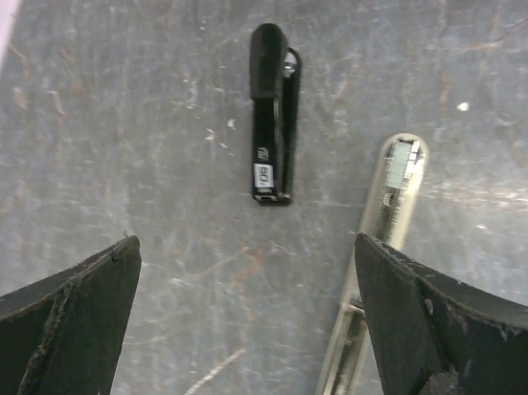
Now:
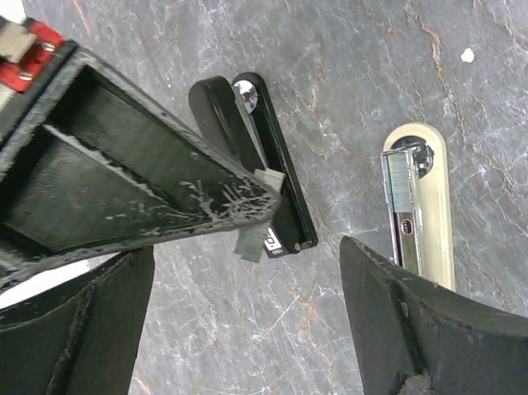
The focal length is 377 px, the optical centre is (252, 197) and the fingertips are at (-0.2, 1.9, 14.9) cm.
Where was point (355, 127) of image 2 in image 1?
[365, 124]
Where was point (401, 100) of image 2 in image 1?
[407, 118]
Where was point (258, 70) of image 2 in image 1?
[300, 52]
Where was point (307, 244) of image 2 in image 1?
[281, 202]
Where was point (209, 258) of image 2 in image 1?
[160, 191]
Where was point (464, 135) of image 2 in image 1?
[442, 156]
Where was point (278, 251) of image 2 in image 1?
[267, 190]
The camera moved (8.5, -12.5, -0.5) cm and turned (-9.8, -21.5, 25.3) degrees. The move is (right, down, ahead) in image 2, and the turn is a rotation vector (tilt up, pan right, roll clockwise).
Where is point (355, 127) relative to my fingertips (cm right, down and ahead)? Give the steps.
In image 1: (365, 124)
Lens distortion: small
Without the rotation = (365, 124) rotated by (9.8, 21.5, -25.3) degrees = (483, -57)
Shift in y = -57 - 127 = -184 px
Pixels from centre = -57 - 197 = -254 px
Depth = (focal length * move down - pixels from centre * move ahead) / shift = (377 * (-12.5) - (-254) * (-0.5)) / (-184) = (-4712.5 - 127) / (-184) = -4839.5 / (-184) = 26.3 cm
Right of the camera = (x - centre x) * depth / focal length = (355 - 252) * 26.3 / 377 = 7.2 cm
Down from the camera = (y - centre y) * depth / focal length = (127 - 197) * 26.3 / 377 = -4.9 cm
Offset = (right, down, depth) - fingertips = (7.2, -4.9, 26.3) - (-0.2, 1.9, 14.9) = (7.4, -6.8, 11.4) cm
Would the fingertips close on that exact spot? no
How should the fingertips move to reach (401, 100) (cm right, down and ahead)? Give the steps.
In image 1: (407, 118)
Lens distortion: small
Without the rotation = (407, 118) rotated by (9.8, 21.5, -25.3) degrees = (541, -101)
Shift in y = -101 - 100 = -201 px
Pixels from centre = -101 - 197 = -298 px
Depth = (focal length * move down - pixels from centre * move ahead) / shift = (377 * (-12.5) - (-298) * (-0.5)) / (-201) = (-4712.5 - 149) / (-201) = -4861.5 / (-201) = 24.2 cm
Right of the camera = (x - centre x) * depth / focal length = (401 - 252) * 24.2 / 377 = 9.6 cm
Down from the camera = (y - centre y) * depth / focal length = (100 - 197) * 24.2 / 377 = -6.2 cm
Offset = (right, down, depth) - fingertips = (9.6, -6.2, 24.2) - (-0.2, 1.9, 14.9) = (9.8, -8.1, 9.3) cm
Would the fingertips close on that exact spot? no
